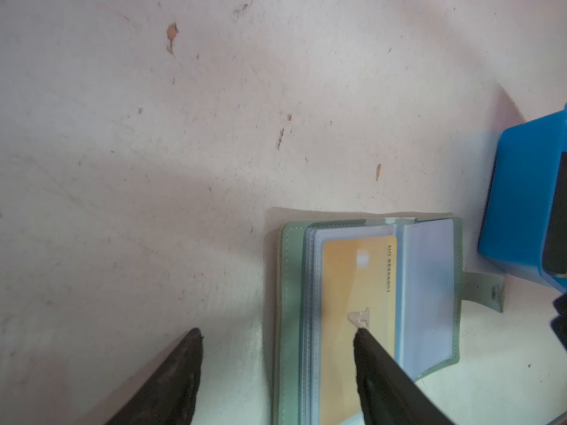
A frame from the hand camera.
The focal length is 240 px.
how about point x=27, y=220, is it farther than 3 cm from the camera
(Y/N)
Y
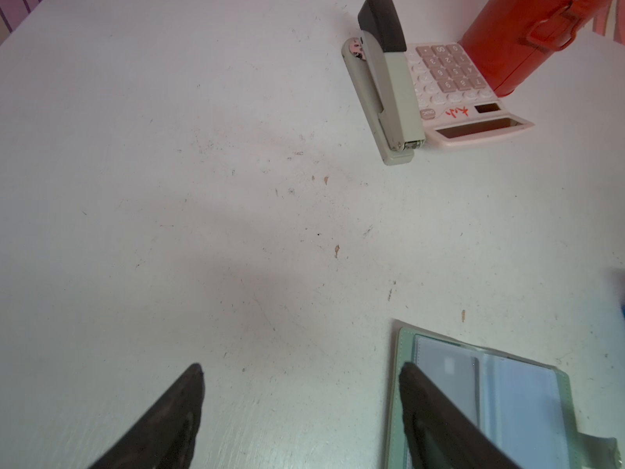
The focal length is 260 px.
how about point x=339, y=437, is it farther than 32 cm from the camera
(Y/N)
N
